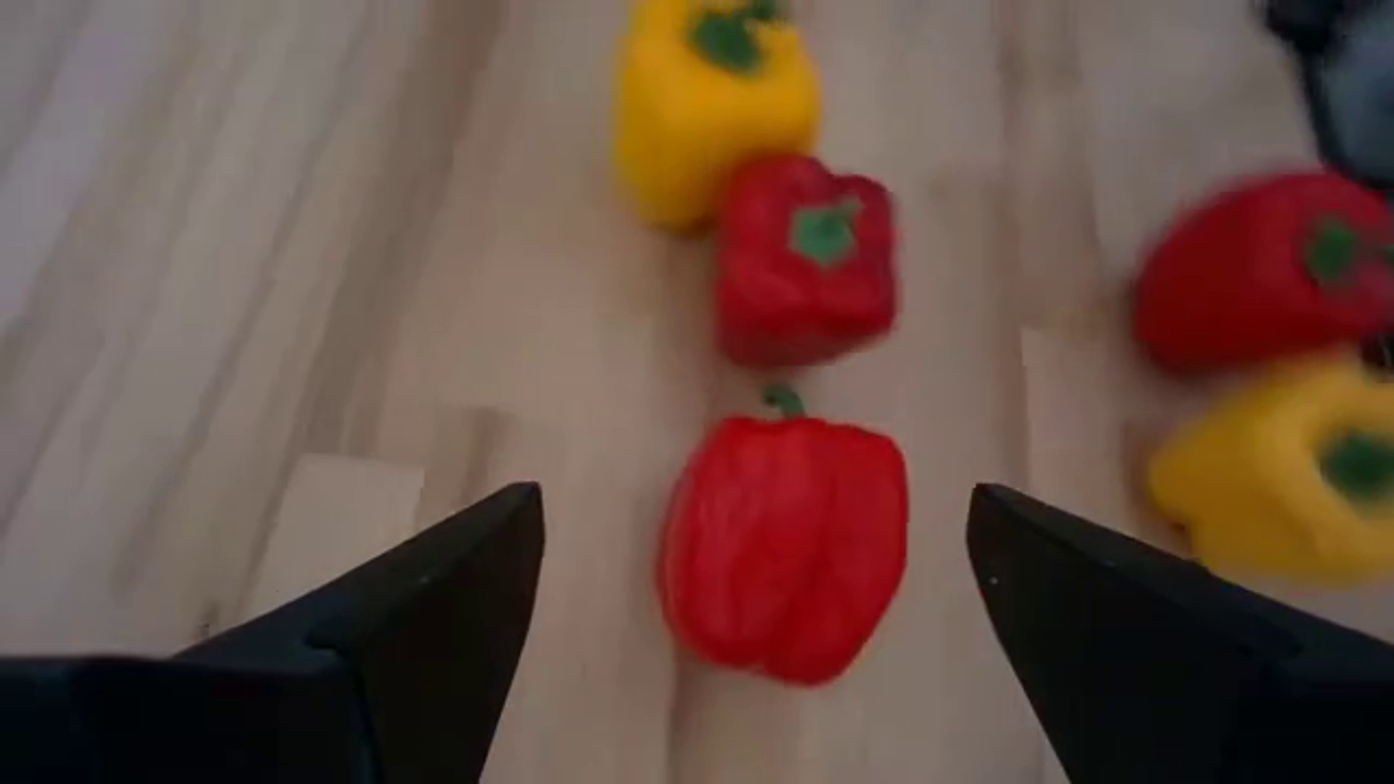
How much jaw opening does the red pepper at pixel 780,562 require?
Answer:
67 millimeters, roughly.
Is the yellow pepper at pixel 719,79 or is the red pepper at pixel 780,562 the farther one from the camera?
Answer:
It's the yellow pepper.
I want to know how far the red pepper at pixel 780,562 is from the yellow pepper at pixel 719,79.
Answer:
My estimate is 152 millimeters.
